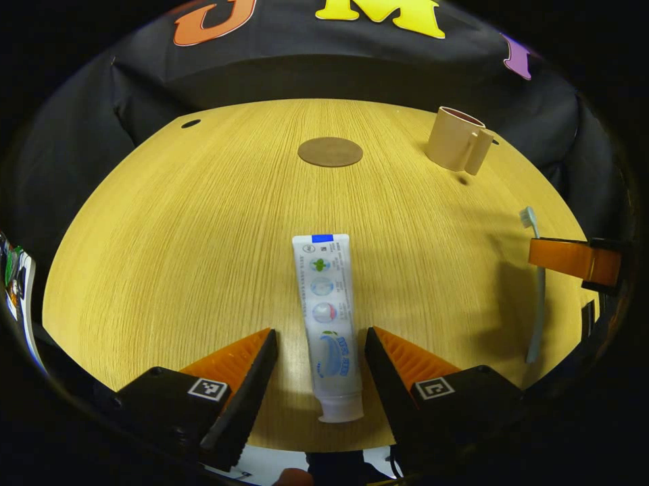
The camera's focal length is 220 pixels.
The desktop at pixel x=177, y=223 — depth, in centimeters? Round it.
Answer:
17
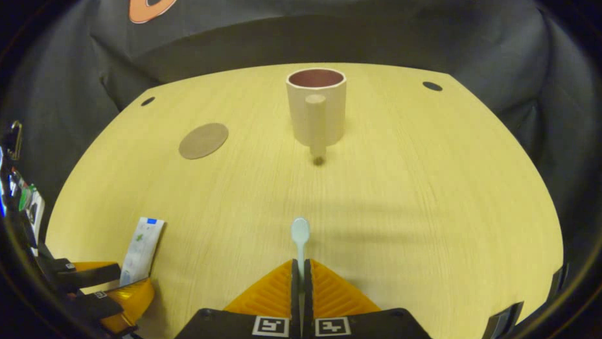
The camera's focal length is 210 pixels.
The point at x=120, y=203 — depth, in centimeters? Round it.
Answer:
25
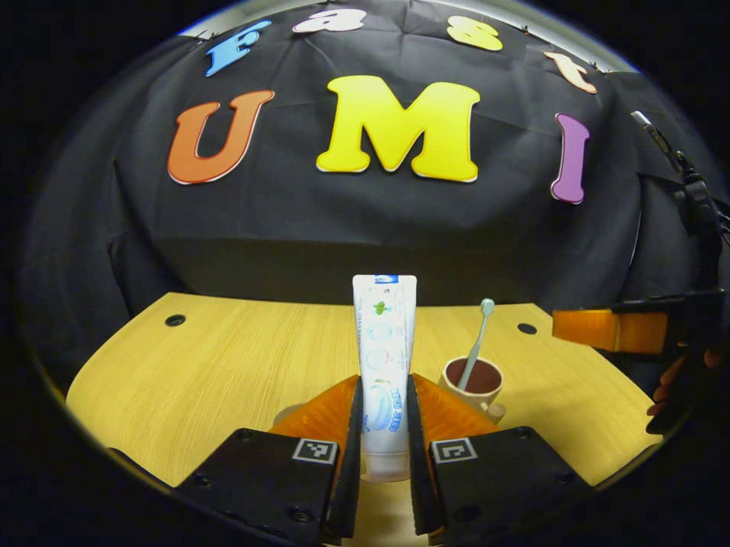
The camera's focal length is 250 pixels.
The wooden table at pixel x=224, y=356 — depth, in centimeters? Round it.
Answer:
30
